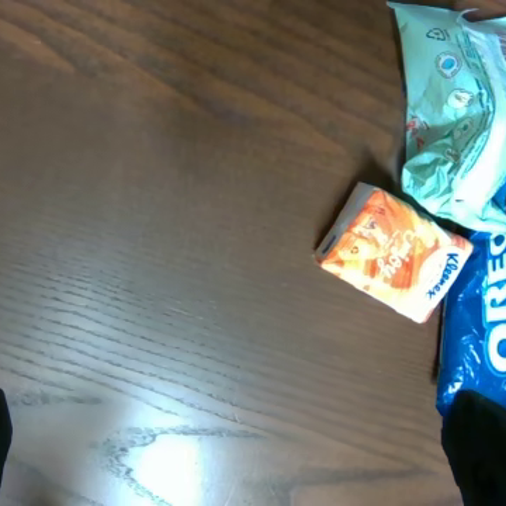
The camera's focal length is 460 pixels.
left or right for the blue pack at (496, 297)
right
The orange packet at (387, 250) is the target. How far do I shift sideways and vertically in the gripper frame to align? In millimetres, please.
right: 89 / down: 35
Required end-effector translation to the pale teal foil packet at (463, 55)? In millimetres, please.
right: 121 / up: 62 / forward: 179
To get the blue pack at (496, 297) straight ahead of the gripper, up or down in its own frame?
down
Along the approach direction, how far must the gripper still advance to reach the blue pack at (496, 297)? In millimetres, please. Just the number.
153
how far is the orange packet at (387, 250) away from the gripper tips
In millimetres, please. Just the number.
180
